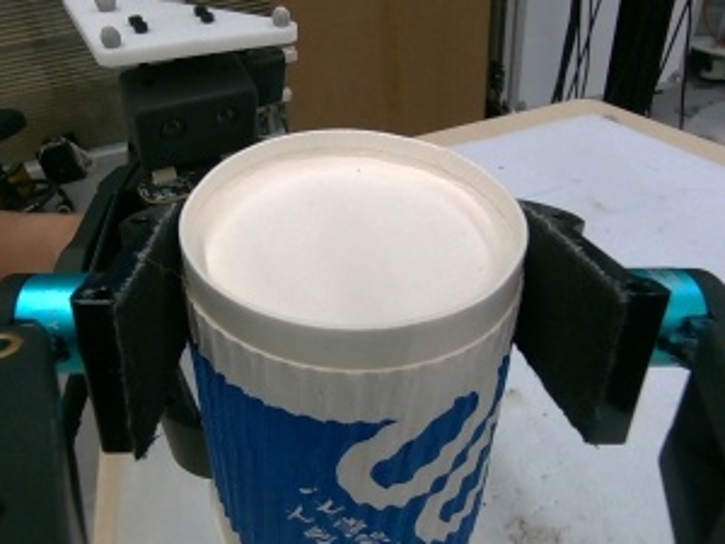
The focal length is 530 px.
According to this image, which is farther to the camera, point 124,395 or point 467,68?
point 467,68

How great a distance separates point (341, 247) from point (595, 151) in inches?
19.79

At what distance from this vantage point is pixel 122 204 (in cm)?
17.5

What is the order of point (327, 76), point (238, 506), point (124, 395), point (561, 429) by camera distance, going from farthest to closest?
point (327, 76) > point (561, 429) > point (238, 506) > point (124, 395)

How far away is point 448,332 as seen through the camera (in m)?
0.08

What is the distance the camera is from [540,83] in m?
1.92

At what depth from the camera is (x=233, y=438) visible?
0.298ft

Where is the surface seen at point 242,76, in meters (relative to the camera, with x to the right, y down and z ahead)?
(-0.040, -0.066, 0.172)

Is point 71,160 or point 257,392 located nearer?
point 257,392

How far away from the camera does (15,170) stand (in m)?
2.08

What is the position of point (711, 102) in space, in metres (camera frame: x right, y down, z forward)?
(1.438, -0.704, 2.339)

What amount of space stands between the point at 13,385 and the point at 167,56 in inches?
4.99

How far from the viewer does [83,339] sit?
0.231 feet

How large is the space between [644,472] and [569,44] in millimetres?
1144

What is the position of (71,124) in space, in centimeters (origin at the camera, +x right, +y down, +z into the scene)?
(-126.6, -64.3, 214.2)

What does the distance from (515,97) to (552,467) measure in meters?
1.91

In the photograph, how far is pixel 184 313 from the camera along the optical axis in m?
0.10

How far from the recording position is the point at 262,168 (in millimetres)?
104

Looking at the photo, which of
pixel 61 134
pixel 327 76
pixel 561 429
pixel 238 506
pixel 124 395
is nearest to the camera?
pixel 124 395

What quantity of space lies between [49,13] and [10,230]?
2086 millimetres

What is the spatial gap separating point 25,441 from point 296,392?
0.04m

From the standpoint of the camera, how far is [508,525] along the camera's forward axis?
231 mm

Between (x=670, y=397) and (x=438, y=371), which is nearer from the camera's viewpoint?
(x=438, y=371)
